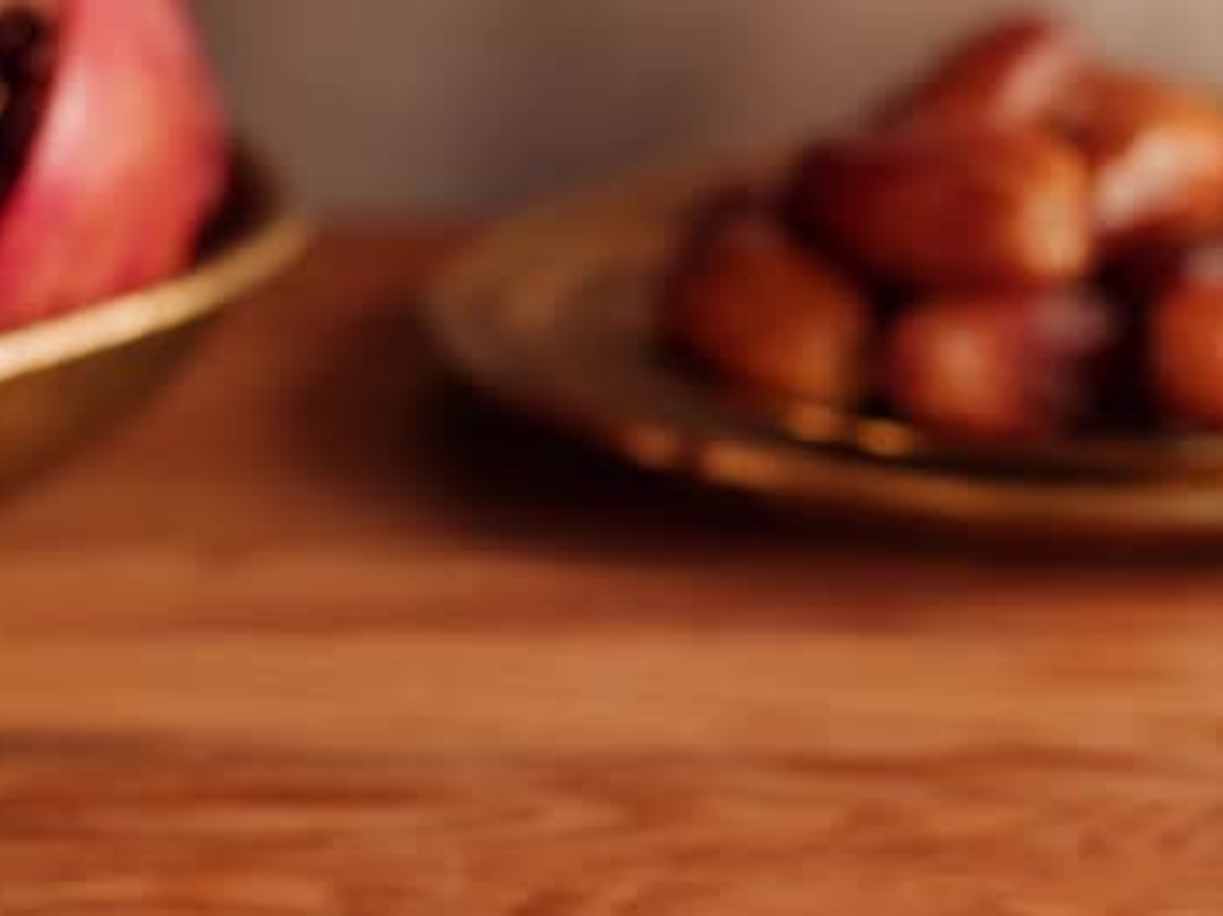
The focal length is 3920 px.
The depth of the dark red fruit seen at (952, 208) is 52.5 centimeters.
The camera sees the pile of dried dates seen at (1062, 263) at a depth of 52.7 centimeters.
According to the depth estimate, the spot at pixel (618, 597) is 50.3 centimeters from the camera.
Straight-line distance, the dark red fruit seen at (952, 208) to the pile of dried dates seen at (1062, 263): 1.7 centimeters.
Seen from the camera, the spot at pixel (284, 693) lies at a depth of 47.5 centimeters.
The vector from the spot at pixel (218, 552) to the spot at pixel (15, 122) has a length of 6.9 centimeters.
